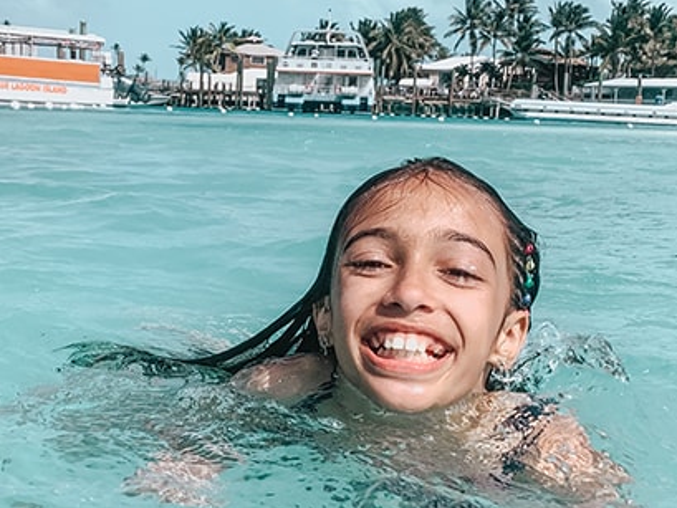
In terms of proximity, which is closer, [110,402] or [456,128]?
[110,402]

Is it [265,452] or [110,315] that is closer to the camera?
[265,452]

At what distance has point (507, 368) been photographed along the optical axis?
3.11 metres

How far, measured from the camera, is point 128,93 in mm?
74766

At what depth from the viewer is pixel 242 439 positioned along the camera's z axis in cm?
292

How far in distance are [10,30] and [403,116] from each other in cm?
3191

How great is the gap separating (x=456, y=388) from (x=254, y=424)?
0.71 meters

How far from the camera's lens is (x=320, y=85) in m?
65.3

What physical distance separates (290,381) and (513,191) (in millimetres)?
11544

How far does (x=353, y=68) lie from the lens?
64.5 metres

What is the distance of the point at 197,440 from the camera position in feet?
9.43

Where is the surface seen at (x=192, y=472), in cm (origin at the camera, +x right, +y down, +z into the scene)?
(-41, 61, 265)

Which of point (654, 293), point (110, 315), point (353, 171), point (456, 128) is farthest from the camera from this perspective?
point (456, 128)

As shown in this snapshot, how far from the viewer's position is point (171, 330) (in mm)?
4866

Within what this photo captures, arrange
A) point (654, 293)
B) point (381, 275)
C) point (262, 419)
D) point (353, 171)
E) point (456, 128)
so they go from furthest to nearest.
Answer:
point (456, 128)
point (353, 171)
point (654, 293)
point (262, 419)
point (381, 275)

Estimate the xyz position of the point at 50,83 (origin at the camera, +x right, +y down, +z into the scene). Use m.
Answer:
(-13.63, -8.08, 43.87)

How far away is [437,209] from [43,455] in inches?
53.3

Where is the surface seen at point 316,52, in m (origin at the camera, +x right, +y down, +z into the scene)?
(-1.48, -13.82, 64.96)

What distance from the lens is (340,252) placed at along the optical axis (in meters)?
2.69

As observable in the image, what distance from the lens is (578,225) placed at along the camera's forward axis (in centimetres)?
1005

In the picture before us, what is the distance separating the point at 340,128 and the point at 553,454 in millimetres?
42379

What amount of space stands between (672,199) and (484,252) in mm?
11604
